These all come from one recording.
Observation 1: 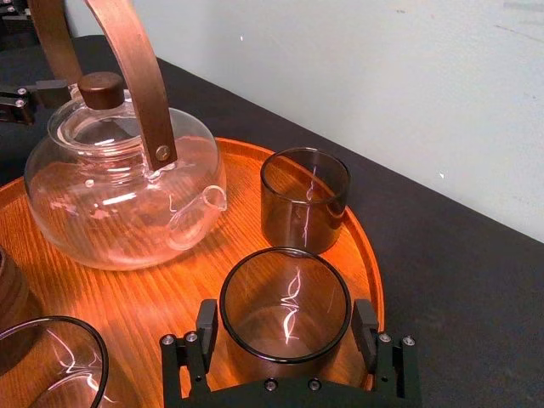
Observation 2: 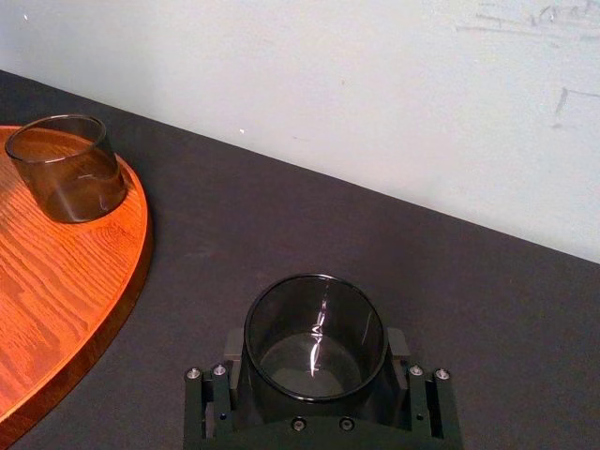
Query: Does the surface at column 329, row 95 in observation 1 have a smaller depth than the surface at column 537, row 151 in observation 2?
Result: Nope
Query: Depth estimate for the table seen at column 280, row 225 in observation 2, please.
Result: 31.0 centimetres
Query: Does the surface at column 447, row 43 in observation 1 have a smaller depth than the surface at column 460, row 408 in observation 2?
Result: Nope
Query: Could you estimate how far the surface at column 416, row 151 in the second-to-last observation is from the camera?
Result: 34.7 centimetres
